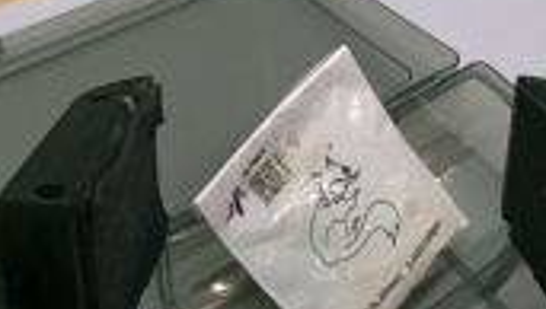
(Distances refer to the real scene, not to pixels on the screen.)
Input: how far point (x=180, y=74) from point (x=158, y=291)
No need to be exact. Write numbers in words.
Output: Ten centimetres
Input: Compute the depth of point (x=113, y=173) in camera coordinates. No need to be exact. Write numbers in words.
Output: Eight centimetres
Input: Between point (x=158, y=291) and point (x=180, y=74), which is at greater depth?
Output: Point (x=180, y=74)
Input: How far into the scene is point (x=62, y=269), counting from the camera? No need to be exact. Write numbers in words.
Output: Eight centimetres
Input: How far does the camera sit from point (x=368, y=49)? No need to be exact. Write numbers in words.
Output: Thirty centimetres
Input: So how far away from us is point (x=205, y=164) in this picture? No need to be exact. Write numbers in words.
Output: Twenty-eight centimetres
